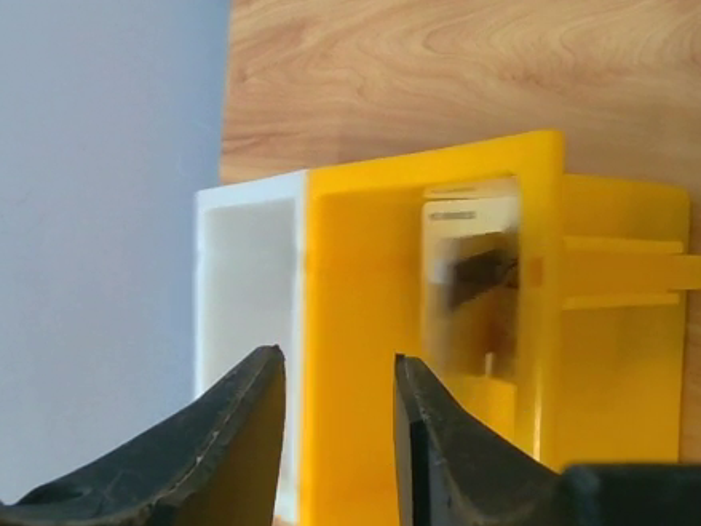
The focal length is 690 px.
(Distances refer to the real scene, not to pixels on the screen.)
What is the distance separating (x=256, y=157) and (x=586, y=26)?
28.7 centimetres

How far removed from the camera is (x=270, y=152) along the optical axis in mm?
473

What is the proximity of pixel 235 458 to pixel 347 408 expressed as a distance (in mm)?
166

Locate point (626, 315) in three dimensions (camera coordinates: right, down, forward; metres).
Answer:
(0.080, 0.015, 0.197)

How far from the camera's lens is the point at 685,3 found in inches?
8.63

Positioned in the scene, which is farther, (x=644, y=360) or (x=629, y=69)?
(x=629, y=69)

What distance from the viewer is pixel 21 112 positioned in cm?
52.3

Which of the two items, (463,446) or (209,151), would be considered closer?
(463,446)

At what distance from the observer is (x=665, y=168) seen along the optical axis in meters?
0.224

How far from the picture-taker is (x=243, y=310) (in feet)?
1.199

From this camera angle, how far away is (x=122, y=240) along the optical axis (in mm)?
572

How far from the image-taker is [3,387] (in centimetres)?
54.7

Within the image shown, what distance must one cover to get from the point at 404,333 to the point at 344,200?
0.199ft

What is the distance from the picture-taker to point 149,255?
58.5 centimetres

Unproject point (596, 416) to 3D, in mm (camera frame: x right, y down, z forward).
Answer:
(70, 43, 191)

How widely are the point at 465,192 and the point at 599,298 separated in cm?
8.6

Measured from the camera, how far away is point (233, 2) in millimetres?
526

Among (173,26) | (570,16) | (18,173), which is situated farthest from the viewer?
(173,26)

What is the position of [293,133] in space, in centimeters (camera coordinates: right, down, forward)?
(-3.7, -8.3, 44.6)

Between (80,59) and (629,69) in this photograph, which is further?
(80,59)

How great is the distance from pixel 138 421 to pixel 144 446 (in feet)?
1.797

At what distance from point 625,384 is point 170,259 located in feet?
1.511

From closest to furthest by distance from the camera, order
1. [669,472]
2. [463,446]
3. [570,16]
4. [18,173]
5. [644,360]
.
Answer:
[669,472] < [463,446] < [644,360] < [570,16] < [18,173]
